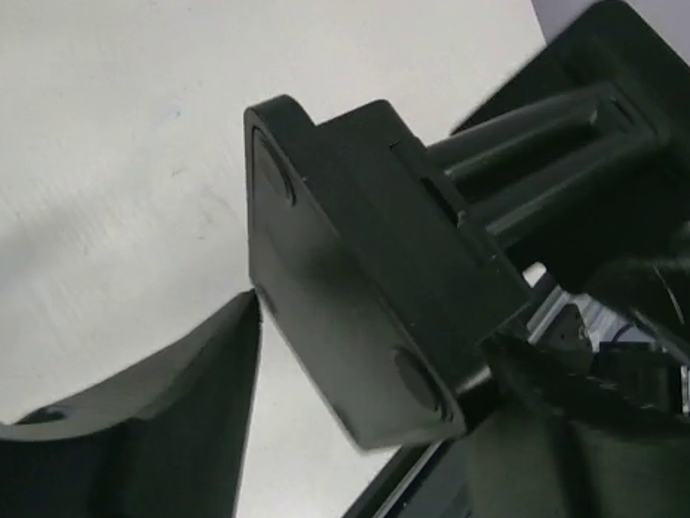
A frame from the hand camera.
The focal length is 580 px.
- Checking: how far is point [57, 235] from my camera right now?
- It's roughly 31.6 cm from the lens.
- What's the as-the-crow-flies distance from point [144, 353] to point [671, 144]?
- About 29.2 cm, straight-line.
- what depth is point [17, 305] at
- Close to 30.2 cm.
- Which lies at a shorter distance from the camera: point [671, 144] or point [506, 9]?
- It's point [671, 144].
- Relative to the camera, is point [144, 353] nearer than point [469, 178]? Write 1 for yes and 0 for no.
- 0
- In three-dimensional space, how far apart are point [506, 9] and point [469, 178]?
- Approximately 58.1 cm.
